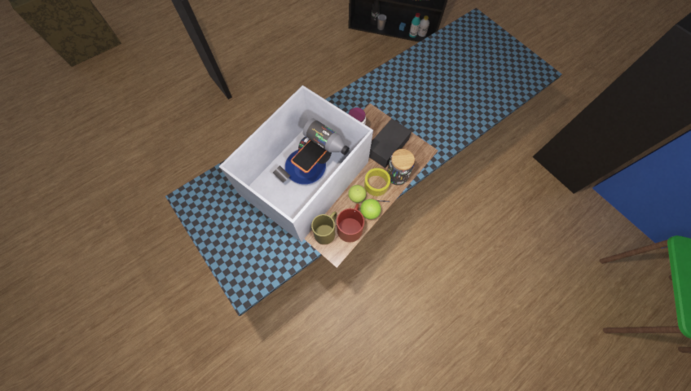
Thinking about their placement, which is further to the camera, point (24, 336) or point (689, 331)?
point (24, 336)

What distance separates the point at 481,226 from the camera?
1.977 m

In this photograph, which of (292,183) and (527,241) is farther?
(527,241)

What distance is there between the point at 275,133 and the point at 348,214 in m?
0.386

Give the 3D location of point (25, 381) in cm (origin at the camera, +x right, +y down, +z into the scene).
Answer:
(-157.9, 91.9, 163.7)

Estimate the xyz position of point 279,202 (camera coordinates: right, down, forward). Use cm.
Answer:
(-24.0, 2.5, 121.3)

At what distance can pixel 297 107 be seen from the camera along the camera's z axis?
119.0 cm

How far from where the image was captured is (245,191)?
107.4cm

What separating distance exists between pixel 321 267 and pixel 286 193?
771 mm

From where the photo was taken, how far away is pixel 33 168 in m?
2.088

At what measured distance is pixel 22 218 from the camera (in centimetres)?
195.9

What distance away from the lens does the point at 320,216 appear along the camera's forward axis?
3.574 feet

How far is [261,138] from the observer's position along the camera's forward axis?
1.121 meters

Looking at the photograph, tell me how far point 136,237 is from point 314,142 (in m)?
1.417

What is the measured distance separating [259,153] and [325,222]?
1.101ft

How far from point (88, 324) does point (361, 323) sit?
1434 mm

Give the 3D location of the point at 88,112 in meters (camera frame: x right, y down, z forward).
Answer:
(-1.748, -0.562, 2.254)

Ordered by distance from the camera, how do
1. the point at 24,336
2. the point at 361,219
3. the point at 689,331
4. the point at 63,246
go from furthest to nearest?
the point at 63,246, the point at 24,336, the point at 689,331, the point at 361,219

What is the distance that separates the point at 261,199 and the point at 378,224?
3.559 ft

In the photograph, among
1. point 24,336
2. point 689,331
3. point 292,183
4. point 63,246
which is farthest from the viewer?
point 63,246

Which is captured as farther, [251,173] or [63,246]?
[63,246]

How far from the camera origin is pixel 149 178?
81.50 inches

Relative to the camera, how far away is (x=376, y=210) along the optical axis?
3.752ft
